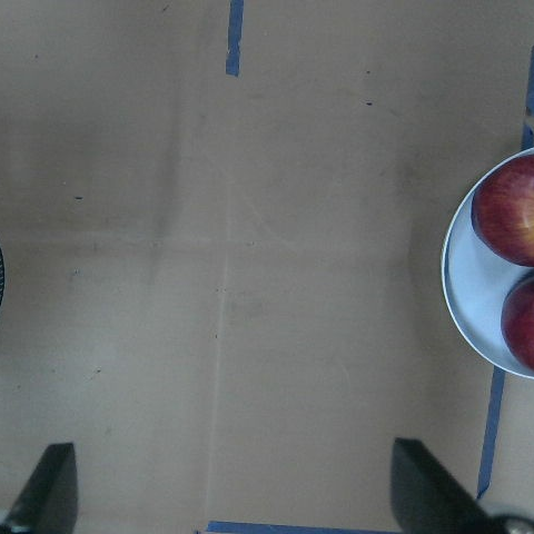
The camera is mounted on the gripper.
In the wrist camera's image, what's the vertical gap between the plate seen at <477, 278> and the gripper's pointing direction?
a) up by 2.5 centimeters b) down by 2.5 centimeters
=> a) up by 2.5 centimeters
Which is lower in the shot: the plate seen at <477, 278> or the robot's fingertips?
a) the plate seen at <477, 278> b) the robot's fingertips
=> b) the robot's fingertips
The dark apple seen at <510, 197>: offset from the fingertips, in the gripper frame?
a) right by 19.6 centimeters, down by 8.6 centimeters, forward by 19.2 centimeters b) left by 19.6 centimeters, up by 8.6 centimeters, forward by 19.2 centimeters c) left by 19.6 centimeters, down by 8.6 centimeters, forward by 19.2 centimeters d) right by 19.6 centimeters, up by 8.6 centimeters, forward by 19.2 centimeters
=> d) right by 19.6 centimeters, up by 8.6 centimeters, forward by 19.2 centimeters
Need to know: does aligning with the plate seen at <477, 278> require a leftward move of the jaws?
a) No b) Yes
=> a) No
